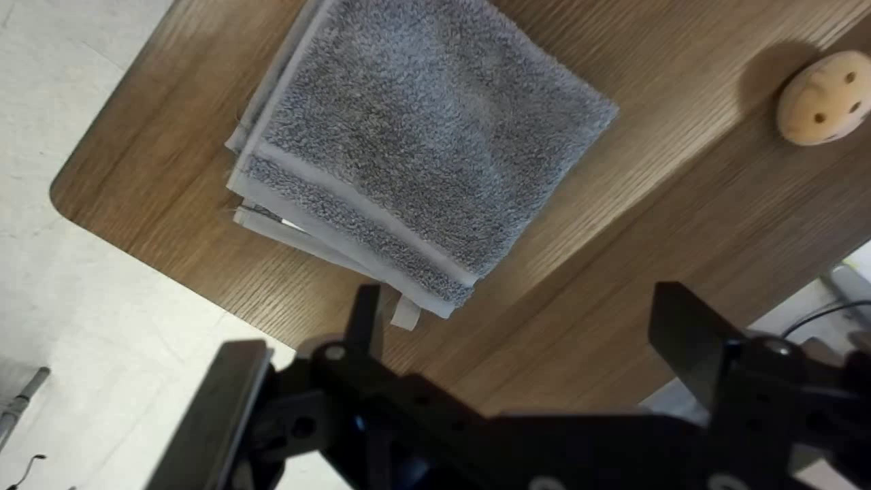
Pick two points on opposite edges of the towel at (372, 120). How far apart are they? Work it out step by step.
Real span ≈ 18.9 cm
Endpoints: (279, 47), (519, 236)
Apparent span = √((519 - 279)² + (236 - 47)²) = 305 px
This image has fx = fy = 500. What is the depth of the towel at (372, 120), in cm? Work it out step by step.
Depth = focal length × real span / apparent span = 500 × 18.9 / 305 = 31.0 cm
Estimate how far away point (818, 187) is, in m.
0.36
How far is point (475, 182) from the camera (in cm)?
32.4
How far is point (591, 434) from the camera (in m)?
0.09
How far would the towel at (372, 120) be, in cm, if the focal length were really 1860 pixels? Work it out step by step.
Depth = focal length × real span / apparent span = 1860 × 18.9 / 305 = 115.3 cm
